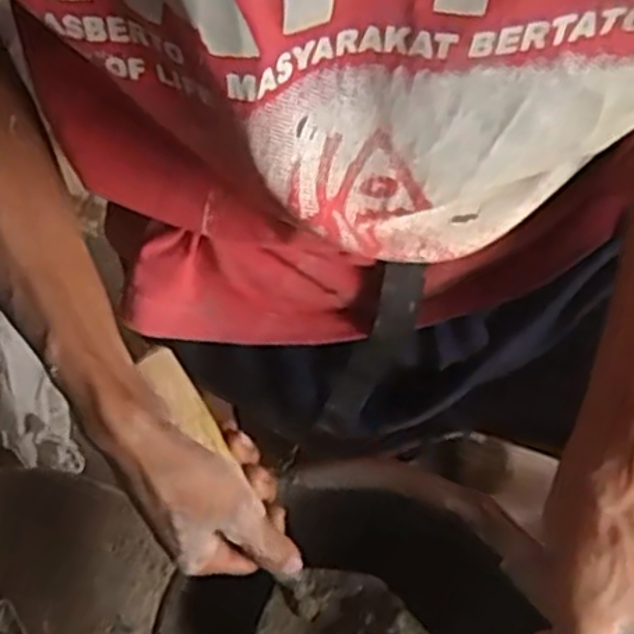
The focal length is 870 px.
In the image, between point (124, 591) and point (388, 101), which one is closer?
point (388, 101)

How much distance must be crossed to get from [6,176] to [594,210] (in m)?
0.315

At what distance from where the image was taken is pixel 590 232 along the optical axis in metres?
0.513

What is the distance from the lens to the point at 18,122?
433mm

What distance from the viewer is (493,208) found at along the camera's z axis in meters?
0.430

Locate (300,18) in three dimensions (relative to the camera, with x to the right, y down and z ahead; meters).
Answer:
(-0.006, -0.090, 0.274)

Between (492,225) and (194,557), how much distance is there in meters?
0.223

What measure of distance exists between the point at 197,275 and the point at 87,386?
0.340 ft

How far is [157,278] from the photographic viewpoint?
487 mm

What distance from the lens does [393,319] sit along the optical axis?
496 millimetres

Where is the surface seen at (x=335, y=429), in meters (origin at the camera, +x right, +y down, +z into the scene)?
(0.012, 0.082, 0.636)

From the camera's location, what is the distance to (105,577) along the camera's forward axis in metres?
0.754

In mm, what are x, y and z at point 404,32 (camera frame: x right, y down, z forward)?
(26, -89, 291)

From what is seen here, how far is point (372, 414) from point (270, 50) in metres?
0.367

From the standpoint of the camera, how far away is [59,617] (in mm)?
731

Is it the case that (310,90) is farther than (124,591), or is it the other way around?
(124,591)

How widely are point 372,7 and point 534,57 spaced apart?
0.056 m

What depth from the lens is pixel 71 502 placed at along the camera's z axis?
78.3 centimetres

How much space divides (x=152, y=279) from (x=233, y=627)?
0.245m

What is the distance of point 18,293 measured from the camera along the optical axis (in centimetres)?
41.6
